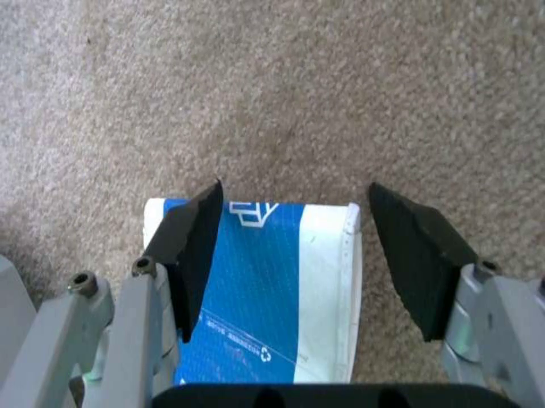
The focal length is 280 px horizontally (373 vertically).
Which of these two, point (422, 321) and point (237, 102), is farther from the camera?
point (237, 102)

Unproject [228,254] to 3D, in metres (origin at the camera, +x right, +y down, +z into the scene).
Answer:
(-0.024, 0.019, 0.144)

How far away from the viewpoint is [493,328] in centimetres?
6.6

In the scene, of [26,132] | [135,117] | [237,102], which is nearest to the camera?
[237,102]

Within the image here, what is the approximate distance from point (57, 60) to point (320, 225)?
244 mm

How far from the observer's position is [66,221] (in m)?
0.22

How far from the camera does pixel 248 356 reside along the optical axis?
14.4 centimetres

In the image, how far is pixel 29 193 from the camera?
0.792 ft

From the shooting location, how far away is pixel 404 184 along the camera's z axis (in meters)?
0.12

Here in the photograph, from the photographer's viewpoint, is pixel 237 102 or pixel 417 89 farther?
pixel 237 102

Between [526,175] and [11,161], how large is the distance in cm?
37.1

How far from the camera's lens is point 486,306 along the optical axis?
2.70 inches

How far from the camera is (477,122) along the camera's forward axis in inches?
4.46

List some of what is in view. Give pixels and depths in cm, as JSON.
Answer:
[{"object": "flattened blue-and-white paper cup", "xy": [272, 295], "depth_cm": 13.5}]

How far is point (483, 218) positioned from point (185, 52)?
170 millimetres

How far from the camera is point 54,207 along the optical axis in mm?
227

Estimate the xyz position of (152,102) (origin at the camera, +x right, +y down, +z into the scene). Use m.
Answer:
(-0.081, -0.052, 0.184)

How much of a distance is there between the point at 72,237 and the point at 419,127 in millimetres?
250
